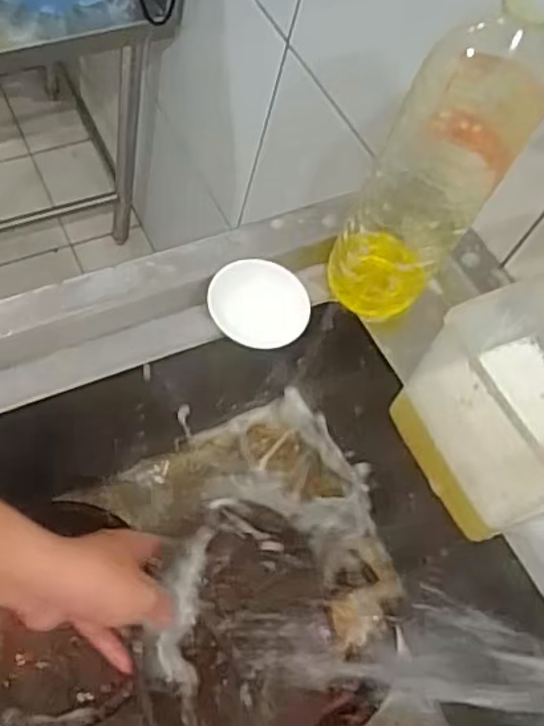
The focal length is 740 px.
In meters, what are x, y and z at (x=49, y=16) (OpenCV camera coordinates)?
(-0.336, -0.524, 1.039)

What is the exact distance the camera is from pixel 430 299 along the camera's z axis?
0.71 m

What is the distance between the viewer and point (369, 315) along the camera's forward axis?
69.9 centimetres

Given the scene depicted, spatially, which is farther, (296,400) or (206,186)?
(206,186)

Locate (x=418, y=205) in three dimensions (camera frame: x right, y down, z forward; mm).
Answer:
(104, -120, 571)

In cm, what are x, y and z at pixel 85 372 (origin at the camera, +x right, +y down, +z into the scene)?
(-16.0, 0.7, 61.3)

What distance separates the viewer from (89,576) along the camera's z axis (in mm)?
482

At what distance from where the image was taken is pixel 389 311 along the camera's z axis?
69.9 cm

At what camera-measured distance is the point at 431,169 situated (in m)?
0.55

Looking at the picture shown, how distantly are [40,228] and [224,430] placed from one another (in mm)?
911

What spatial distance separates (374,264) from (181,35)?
757 mm

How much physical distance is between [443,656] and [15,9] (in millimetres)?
1021

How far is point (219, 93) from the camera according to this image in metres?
1.32

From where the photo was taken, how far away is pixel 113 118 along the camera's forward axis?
66.83 inches

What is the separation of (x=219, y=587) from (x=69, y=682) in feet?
0.69

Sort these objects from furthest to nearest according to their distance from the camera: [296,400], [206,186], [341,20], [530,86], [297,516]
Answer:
[206,186]
[341,20]
[296,400]
[297,516]
[530,86]

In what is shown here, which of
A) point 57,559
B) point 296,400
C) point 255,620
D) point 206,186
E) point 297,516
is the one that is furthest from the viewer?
point 206,186

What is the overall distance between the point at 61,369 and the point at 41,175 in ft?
4.10

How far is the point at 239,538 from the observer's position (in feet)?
2.02

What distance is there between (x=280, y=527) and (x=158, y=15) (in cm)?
91.1

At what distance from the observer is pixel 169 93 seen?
1.34 m

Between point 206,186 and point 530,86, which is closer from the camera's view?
point 530,86

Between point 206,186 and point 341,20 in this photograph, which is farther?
point 206,186
